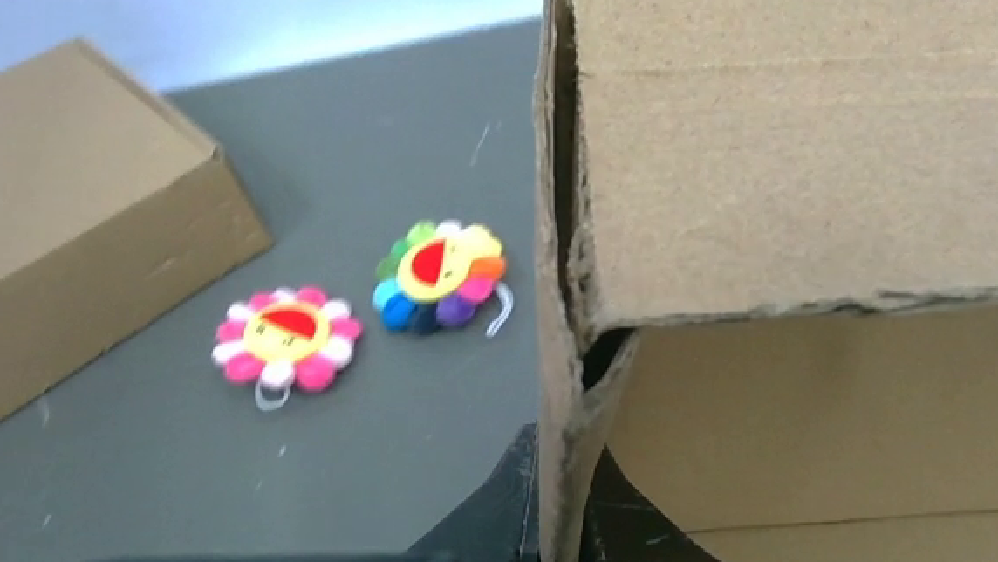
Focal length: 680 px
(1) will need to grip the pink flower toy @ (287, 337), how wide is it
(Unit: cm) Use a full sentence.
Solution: The true width of the pink flower toy @ (287, 337) is 6.5 cm.
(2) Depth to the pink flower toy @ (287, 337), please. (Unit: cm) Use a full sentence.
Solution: The pink flower toy @ (287, 337) appears at a camera distance of 32.4 cm.
